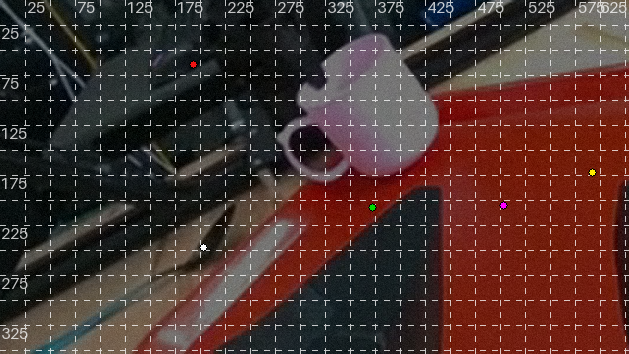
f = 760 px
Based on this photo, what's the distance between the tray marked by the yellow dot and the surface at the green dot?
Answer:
approx. 18 centimeters
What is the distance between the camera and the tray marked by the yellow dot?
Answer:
approx. 47 centimeters
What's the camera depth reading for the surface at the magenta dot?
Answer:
approx. 50 centimeters
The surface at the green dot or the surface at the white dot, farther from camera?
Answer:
the surface at the white dot
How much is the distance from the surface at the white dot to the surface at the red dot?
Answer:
approx. 48 centimeters
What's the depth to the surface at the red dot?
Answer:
approx. 111 centimeters
